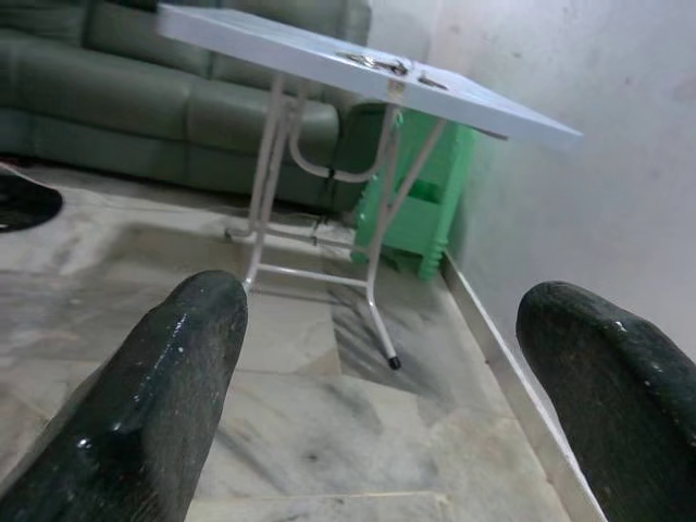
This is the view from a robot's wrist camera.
real distance the spot at pixel (x=452, y=431) to the spot at pixel (x=317, y=425) - 34.1 cm.
real distance the spot at pixel (x=511, y=443) to the spot at pixel (x=475, y=359) - 29.4 cm.
real distance the spot at pixel (x=389, y=135) to the spot at pixel (x=348, y=360) - 63.2 cm.
depth order the spot at pixel (x=348, y=360) vs the spot at pixel (x=317, y=425) - farther - The spot at pixel (x=348, y=360).
camera-to-spot at pixel (x=511, y=443) distance - 110.6 cm.
camera range to the spot at pixel (x=475, y=359) - 135.6 cm.
lens-to-spot at pixel (x=487, y=487) distance - 97.0 cm.
